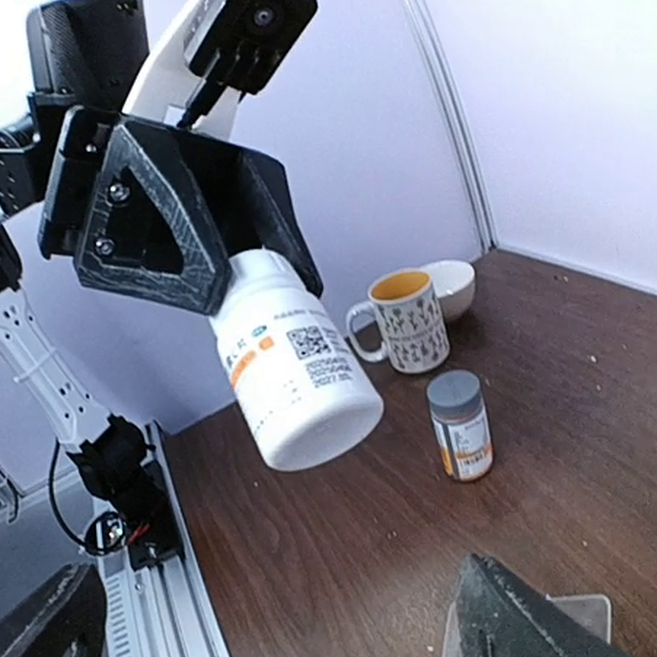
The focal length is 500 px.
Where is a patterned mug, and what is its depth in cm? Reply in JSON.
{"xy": [402, 302], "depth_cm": 59.7}
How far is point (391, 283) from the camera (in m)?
0.67
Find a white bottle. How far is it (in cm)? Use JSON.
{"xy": [309, 398], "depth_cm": 11.0}
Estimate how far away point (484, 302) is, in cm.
73.7
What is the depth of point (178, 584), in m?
0.49
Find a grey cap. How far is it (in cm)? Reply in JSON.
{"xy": [455, 394], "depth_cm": 43.1}
